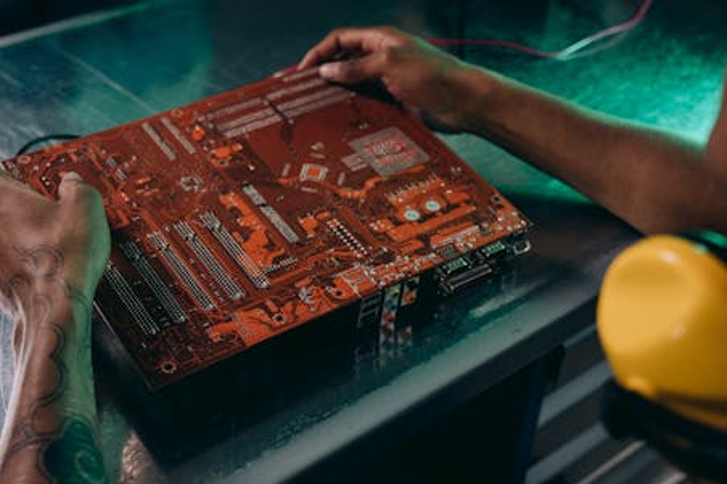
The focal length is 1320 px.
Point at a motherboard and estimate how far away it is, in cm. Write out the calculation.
Pixel: (274, 219)
Edges: (23, 180), (505, 200)
Apparent span = √((505 - 23)² + (200 - 180)²) = 482 px
Physical span ≈ 31.0 cm
Distance = focal length · physical span / apparent span = 1320 · 31.0 / 482 = 84.9 cm
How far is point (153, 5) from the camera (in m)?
1.172
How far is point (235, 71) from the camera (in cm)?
108.2
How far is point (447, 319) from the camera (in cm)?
84.3
